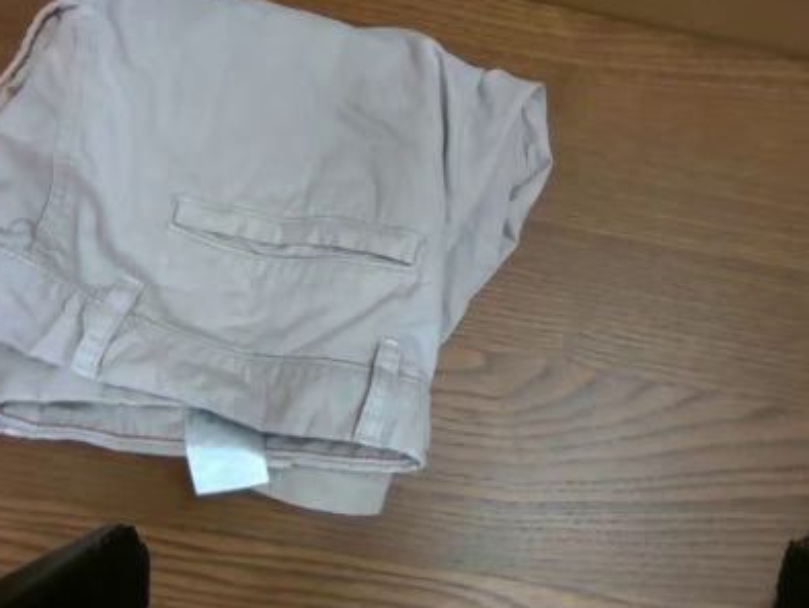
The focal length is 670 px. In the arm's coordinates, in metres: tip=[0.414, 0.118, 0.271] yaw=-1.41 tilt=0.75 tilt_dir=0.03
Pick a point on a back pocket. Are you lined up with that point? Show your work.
Back pocket: pixel (302, 239)
Going straight down, the gripper lands at: (400, 532)
Error right in the image ≈ -0.057 m
Error up in the image ≈ 0.148 m
Image right, in the arm's axes = (cos(yaw), sin(yaw)) = (cos(-1.41), sin(-1.41)) = (0.160, -0.987)
Image up, in the arm's axes = (-sin(yaw), cos(yaw)) = (0.987, 0.160)
Move = error right × image right + error up × image up = -0.057 × (0.160, -0.987) + 0.148 × (0.987, 0.160) = (0.137, 0.080) m
Goal = tip + move = (0.414, 0.118) + (0.137, 0.080) = (0.551, 0.198) m
Length of the move = √(0.137² + 0.080²) = 0.159 m
Lined up (within 0.02 m)? 0.159 ≥ 0.02, so no
